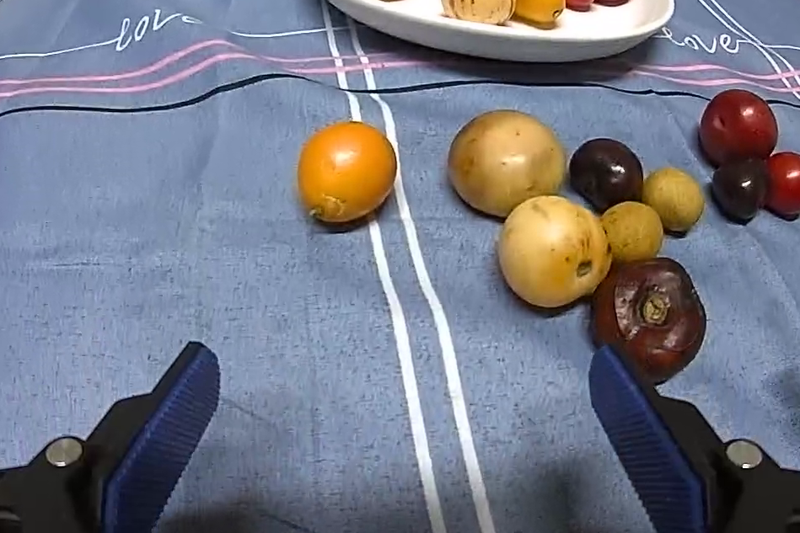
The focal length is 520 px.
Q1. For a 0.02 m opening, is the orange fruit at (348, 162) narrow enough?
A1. no

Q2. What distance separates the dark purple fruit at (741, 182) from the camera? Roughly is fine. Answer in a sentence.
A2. Measured from the camera, the dark purple fruit at (741, 182) is 0.20 m away.

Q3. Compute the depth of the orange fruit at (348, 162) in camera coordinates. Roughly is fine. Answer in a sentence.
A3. In this image, the depth of the orange fruit at (348, 162) is roughly 0.18 m.

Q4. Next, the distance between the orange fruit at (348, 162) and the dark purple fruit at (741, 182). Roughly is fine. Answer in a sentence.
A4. The straight-line distance between the orange fruit at (348, 162) and the dark purple fruit at (741, 182) is 0.17 m.

